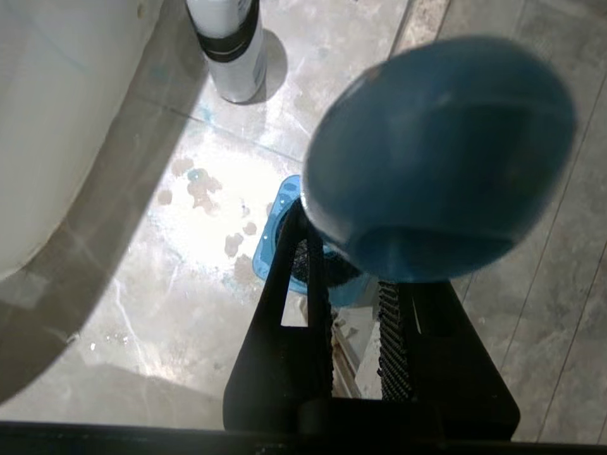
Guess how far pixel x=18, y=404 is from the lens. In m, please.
0.532 m

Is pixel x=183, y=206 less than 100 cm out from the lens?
yep

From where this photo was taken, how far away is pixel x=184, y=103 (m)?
0.578 m

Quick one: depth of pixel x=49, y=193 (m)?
0.484 m

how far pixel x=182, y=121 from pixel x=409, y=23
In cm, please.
34.9 cm

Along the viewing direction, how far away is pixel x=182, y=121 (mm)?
576 mm

